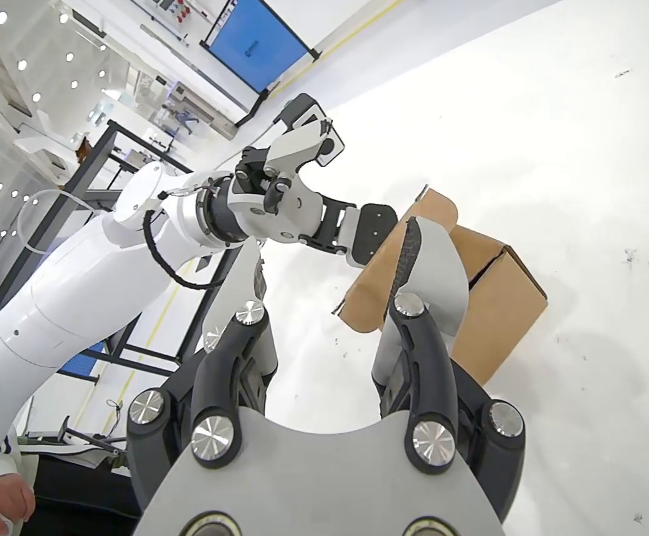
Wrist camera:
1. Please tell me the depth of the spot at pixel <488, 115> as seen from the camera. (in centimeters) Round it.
30 cm
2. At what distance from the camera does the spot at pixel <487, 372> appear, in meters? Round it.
0.19 m
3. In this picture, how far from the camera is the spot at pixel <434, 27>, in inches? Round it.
71 in
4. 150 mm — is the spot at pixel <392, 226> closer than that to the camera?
Nope
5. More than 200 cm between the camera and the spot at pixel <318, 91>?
Yep
